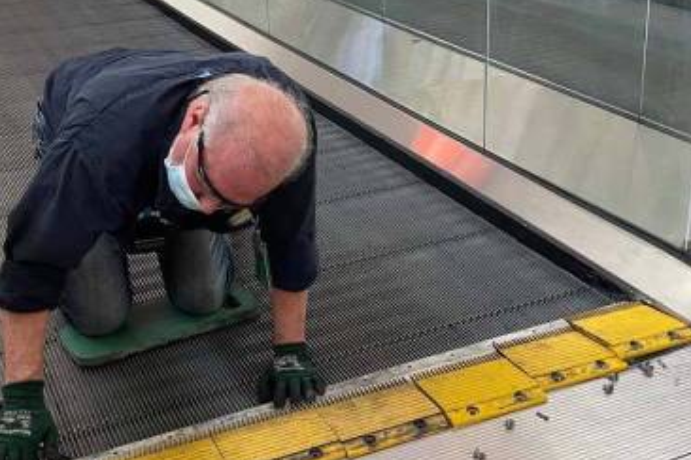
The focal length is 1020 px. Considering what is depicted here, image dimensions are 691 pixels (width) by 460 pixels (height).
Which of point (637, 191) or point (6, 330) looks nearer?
point (6, 330)

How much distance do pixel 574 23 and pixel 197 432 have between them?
3327mm

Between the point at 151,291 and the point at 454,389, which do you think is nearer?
the point at 454,389

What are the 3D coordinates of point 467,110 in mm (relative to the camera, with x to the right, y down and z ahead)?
(544, -534, 4561)

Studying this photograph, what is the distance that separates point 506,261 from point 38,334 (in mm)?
1680

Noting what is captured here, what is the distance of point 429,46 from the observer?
16.9 feet

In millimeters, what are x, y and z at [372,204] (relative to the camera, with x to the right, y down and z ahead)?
(107, -98, 3962)

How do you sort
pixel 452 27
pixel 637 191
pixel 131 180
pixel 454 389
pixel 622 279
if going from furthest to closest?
pixel 452 27 > pixel 637 191 > pixel 622 279 > pixel 454 389 > pixel 131 180

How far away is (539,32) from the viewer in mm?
5094

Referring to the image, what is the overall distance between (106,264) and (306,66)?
2919 millimetres

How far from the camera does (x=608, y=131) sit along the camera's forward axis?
186 inches

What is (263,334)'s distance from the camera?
3.03 metres

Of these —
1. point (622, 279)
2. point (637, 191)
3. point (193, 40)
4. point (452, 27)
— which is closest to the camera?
point (622, 279)

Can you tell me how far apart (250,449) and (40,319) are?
0.58 metres

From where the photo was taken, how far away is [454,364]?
2.81 metres

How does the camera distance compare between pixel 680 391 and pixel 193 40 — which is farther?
pixel 193 40

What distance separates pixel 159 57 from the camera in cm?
265

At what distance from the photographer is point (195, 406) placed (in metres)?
2.69

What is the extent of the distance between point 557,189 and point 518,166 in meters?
0.30

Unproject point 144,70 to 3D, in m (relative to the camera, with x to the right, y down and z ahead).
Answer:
(-0.47, -0.37, 2.37)

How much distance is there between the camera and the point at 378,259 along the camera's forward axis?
138 inches

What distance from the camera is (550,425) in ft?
8.29

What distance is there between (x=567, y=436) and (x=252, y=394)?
83 cm
